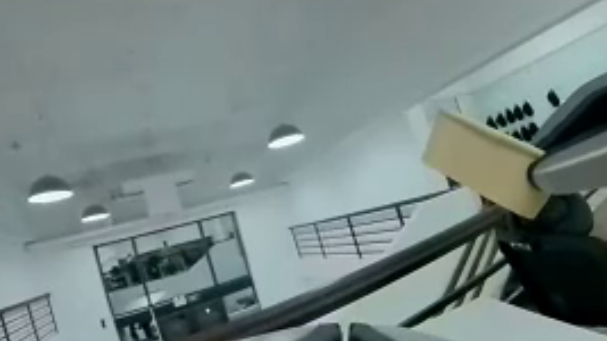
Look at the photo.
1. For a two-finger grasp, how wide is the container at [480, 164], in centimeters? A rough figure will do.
~5 centimeters.
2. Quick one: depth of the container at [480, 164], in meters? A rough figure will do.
~0.23 meters.
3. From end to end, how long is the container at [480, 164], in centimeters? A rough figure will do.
~9 centimeters.
